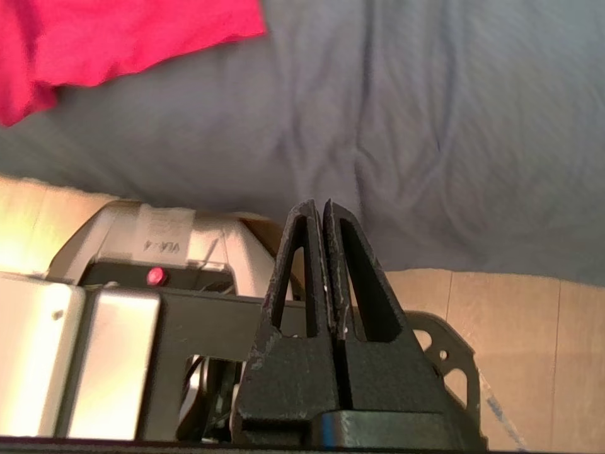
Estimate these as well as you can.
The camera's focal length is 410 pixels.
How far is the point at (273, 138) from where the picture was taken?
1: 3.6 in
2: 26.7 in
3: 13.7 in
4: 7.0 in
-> 3
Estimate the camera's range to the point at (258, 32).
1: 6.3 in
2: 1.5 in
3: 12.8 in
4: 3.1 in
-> 3
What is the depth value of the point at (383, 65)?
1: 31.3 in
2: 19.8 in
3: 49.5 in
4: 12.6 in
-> 4
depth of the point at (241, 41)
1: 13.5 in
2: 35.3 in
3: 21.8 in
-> 1
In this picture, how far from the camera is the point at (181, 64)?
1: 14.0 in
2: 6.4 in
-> 1
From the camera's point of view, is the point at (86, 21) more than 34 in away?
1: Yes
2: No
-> 2
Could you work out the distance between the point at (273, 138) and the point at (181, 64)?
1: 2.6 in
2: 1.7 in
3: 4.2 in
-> 3
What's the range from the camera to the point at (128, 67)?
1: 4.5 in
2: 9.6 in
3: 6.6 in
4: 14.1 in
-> 4
